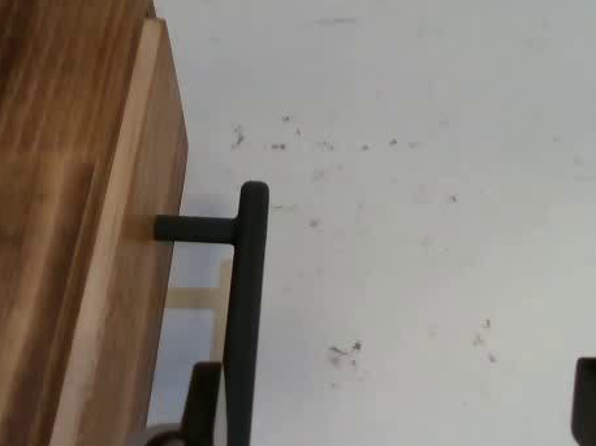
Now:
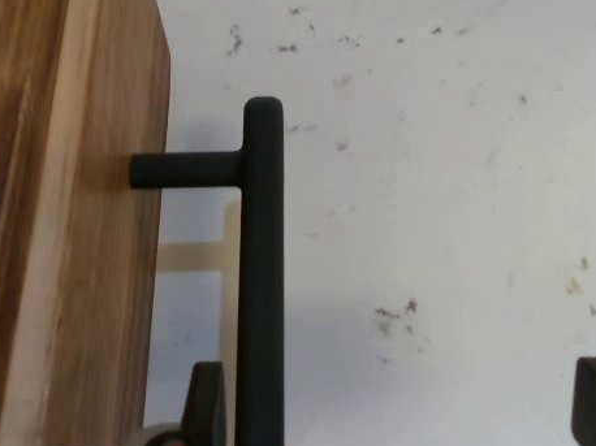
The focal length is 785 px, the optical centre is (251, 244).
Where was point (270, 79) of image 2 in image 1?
[262, 169]
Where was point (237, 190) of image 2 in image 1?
[231, 247]
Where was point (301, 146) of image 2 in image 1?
[282, 221]
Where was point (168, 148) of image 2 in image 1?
[181, 213]
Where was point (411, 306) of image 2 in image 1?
[357, 346]
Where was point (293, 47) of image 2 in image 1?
[283, 146]
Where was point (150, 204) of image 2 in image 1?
[165, 253]
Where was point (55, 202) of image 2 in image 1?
[109, 240]
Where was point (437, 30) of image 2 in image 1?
[393, 142]
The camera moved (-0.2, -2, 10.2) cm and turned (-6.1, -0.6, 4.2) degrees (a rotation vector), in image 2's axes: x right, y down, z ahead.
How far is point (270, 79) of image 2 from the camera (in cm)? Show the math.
Match in image 1: (262, 169)
Lens distortion: small
Corrected for the turn = (262, 169) rotated by (6.1, 0.6, -4.2) degrees = (262, 83)
Disparity in x = 262 - 270 = -8 px, too small to triangulate
Estimated depth ≈ 37.9 cm
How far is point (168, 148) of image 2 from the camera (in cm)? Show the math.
Match in image 1: (181, 213)
Lens distortion: small
Corrected for the turn = (181, 213) rotated by (6.1, 0.6, -4.2) degrees = (183, 134)
Disparity in x = 183 - 168 = 15 px
Pixels from centre = 183 - 251 = -68 px
Depth = (focal length * move right - pixels from centre * move ahead) / disparity = (785 * (-0.2) - (-68) * 10.2) / 15 = (-157 - (-693.6)) / 15 = 536.6 / 15 = 35.8 cm
